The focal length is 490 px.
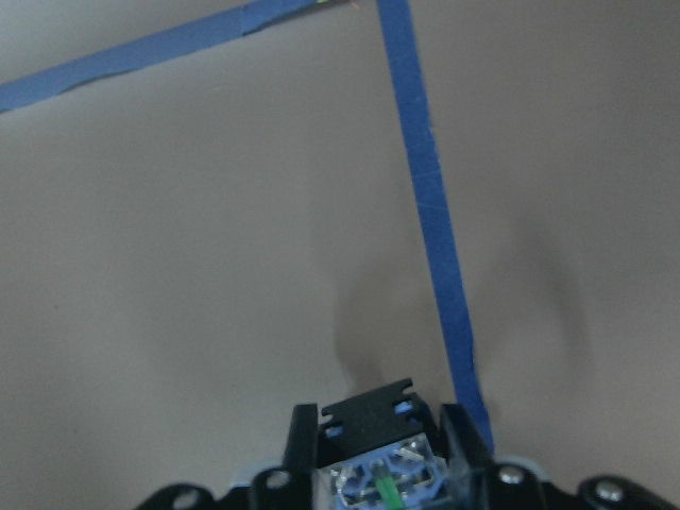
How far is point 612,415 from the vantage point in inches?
6.56

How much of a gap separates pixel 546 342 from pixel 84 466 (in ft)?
0.616

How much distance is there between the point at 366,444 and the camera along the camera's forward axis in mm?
140

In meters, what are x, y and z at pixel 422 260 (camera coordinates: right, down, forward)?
(0.027, 0.001, 0.167)

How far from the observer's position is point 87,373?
19.5 centimetres

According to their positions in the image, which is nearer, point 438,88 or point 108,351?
point 438,88

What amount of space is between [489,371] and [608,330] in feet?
0.133

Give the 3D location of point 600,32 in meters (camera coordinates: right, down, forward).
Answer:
(0.078, -0.068, 0.148)

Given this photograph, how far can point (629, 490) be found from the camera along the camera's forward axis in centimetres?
10.4

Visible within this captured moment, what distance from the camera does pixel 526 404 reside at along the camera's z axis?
17.0cm

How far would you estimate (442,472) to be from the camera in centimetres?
14.1

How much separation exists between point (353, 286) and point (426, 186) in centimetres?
4.2

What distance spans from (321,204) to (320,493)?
0.091 meters

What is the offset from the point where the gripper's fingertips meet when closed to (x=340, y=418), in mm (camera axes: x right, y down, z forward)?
(-12, -8, -8)

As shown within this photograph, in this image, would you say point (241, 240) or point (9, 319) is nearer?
point (241, 240)

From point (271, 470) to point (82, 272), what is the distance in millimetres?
119

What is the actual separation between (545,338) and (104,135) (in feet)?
0.557

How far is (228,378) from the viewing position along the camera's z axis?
0.610ft

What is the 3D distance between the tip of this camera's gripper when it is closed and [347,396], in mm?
23

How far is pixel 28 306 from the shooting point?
194 millimetres

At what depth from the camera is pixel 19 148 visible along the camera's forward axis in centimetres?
18.3

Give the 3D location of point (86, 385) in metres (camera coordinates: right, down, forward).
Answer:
(-0.101, 0.051, 0.196)

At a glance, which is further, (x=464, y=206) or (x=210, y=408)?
(x=210, y=408)

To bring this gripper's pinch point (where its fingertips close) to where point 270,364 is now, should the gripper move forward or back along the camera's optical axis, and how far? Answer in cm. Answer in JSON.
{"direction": "forward", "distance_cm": 2.2}

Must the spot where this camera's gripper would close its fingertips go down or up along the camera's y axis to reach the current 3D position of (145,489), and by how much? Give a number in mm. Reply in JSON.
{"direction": "down", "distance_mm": 37}
